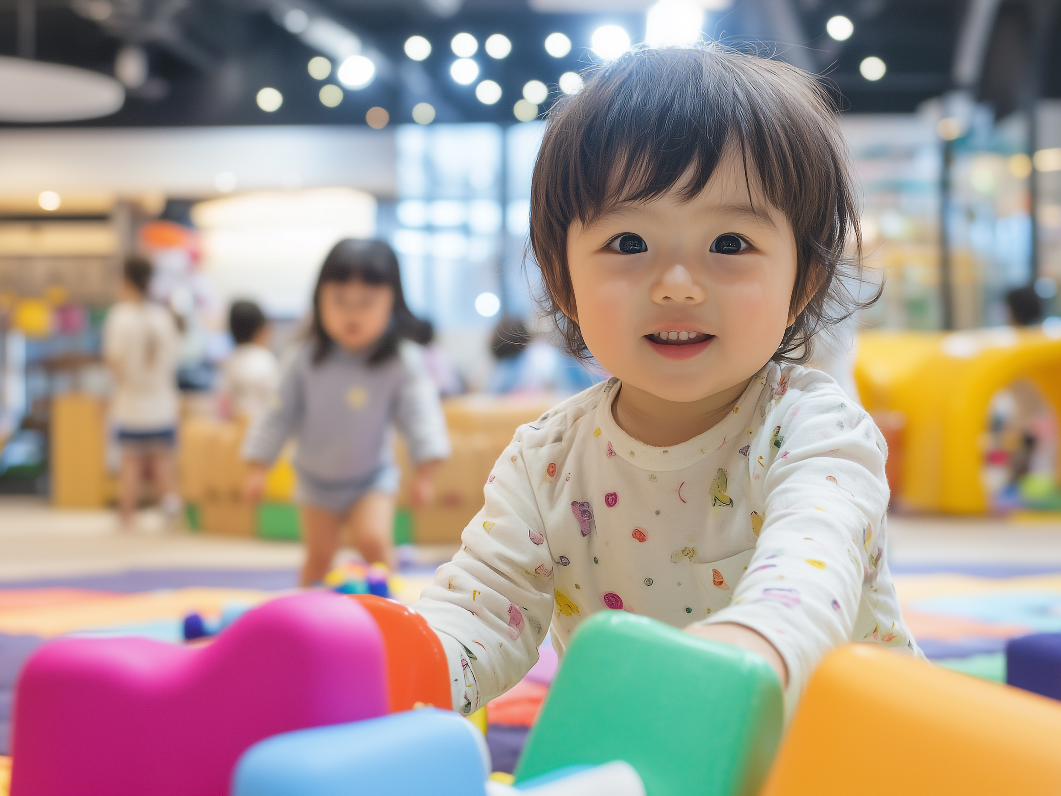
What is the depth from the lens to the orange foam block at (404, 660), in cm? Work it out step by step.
Opposite edges: (371, 595), (412, 709)
Physical size across the view ≈ 7.3 cm
Size in pixels = √((412 − 371)² + (709 − 595)²) = 121 px
Focal length ≈ 1090 px
Depth = focal length × physical size ÷ size in pixels = 1090 × 7.3 ÷ 121 = 65.8 cm
